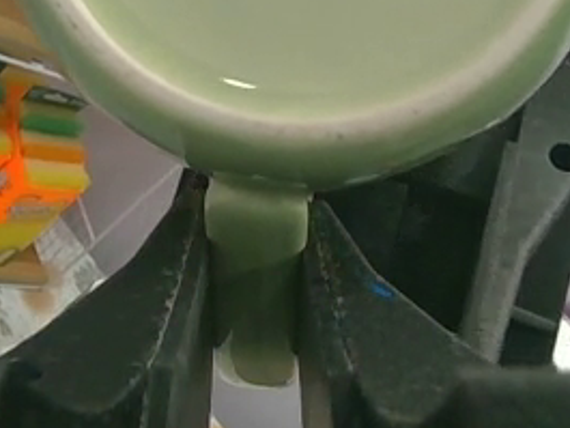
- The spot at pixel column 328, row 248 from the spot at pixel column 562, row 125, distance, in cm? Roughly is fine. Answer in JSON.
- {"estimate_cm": 11}
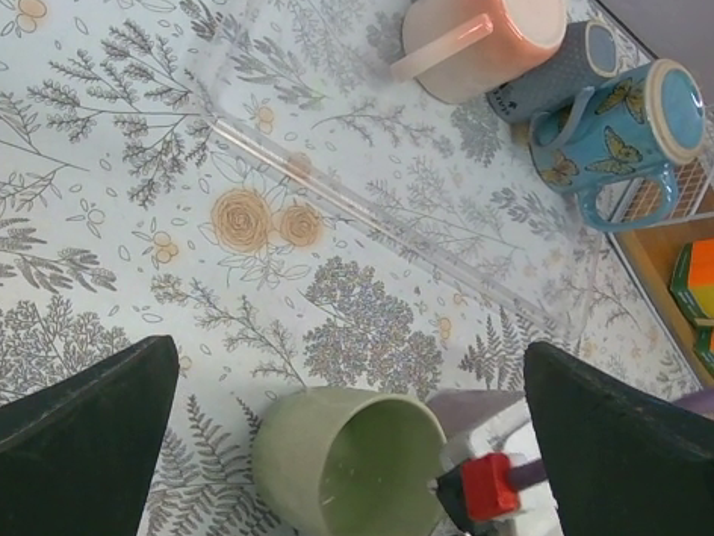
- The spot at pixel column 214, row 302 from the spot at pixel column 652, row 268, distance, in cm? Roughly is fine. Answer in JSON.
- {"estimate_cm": 46}
